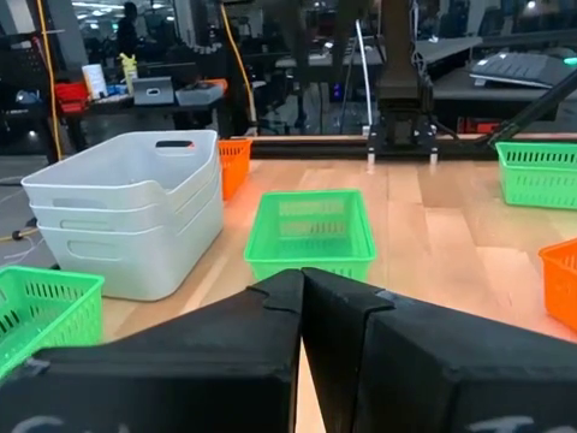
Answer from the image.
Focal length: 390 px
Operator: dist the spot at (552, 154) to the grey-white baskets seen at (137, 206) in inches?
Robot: That's roughly 23 in.
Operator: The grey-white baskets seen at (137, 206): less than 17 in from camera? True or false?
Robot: True
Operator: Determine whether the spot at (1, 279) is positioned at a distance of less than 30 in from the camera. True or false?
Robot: True
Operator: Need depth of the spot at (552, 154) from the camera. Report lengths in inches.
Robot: It's roughly 23 in from the lens.
